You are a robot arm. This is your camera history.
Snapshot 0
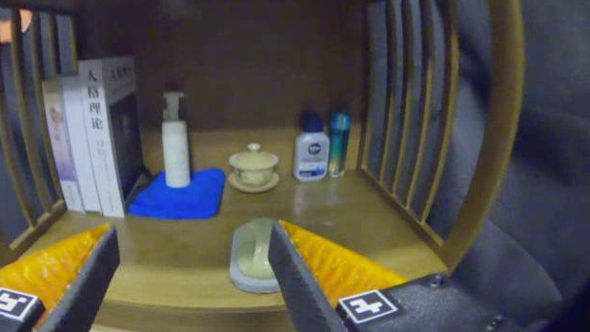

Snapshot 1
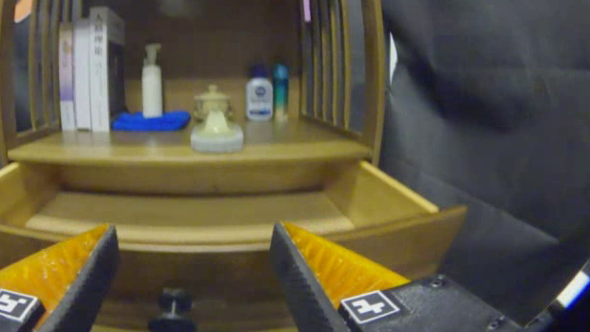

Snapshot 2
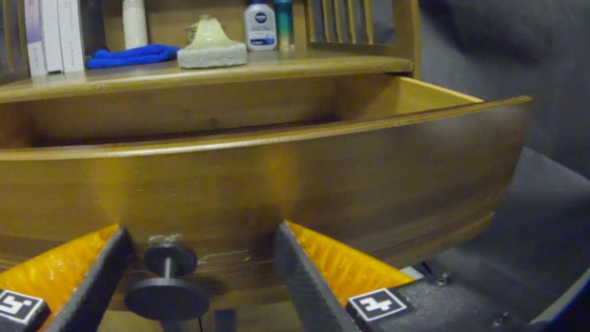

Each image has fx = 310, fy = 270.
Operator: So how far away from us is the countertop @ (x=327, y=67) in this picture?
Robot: 11.2 inches.
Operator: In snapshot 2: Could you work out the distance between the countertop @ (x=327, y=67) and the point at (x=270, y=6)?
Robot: 14.7 inches.
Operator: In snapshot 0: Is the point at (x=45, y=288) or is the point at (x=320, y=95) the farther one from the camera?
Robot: The point at (x=320, y=95).
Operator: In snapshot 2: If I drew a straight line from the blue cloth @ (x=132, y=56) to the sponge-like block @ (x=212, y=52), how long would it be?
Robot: 8.3 inches.
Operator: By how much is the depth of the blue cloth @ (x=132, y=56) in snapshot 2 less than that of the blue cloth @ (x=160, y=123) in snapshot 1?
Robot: 5.5 inches.
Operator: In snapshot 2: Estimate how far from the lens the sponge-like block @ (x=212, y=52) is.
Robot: 10.8 inches.
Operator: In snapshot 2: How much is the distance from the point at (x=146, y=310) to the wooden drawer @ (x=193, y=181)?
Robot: 3.0 inches.
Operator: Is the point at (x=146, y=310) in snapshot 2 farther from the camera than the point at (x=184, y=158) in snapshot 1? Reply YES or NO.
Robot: NO.
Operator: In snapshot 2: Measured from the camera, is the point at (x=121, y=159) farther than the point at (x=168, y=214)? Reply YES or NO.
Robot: NO.
